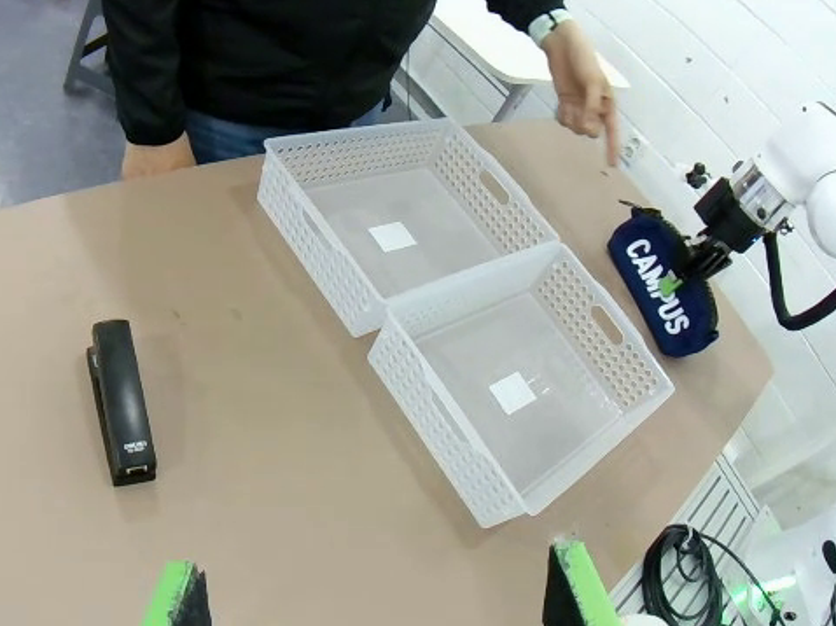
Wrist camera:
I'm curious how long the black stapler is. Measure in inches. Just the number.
4.8
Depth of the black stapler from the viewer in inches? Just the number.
16.6
